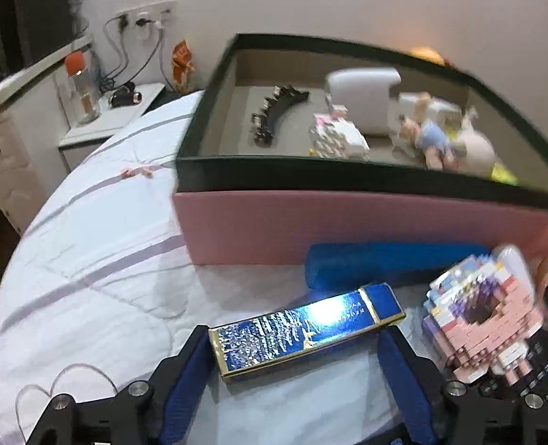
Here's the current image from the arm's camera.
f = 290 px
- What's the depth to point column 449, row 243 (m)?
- approx. 0.127 m
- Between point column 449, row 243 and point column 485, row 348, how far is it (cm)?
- approx. 5.7 cm
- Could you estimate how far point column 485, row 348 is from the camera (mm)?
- approx. 88 mm
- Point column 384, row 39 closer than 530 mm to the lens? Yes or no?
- no
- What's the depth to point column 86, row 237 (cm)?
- approx. 14.3 cm
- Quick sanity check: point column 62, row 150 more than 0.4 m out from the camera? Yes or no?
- yes
